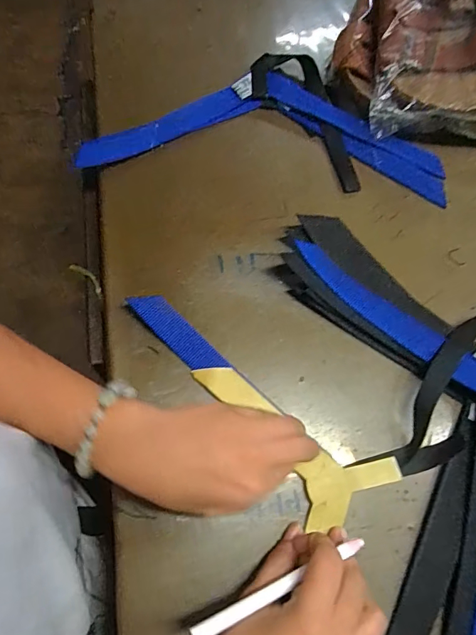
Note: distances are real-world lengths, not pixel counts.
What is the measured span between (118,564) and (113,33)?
583mm

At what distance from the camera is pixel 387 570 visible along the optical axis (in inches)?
12.36

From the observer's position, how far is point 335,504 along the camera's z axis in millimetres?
321

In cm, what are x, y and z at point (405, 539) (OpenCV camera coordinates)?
(12.2, 16.5, 32.4)

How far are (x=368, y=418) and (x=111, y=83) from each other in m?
0.55

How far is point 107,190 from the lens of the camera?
1.321 ft

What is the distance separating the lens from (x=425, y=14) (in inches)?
17.38

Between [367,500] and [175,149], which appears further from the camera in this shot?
[175,149]

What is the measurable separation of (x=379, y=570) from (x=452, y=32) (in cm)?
49.0

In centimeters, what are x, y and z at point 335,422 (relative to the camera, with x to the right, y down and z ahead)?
(7.7, 8.6, 35.0)

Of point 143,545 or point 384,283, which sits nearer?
point 143,545

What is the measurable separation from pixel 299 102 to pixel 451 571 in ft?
1.45

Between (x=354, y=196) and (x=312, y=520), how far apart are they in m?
0.30

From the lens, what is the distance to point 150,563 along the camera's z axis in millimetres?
297

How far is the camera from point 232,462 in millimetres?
255

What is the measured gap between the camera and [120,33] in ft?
1.72

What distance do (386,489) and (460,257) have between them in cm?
23.0

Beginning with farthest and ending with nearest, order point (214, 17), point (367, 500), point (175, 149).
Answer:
point (214, 17)
point (175, 149)
point (367, 500)

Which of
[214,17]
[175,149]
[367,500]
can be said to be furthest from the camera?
[214,17]

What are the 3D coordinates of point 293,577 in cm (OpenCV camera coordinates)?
(3.3, 16.5, 27.0)

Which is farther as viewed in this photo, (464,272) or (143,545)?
(464,272)

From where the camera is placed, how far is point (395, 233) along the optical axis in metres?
0.42

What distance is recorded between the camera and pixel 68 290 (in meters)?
0.44
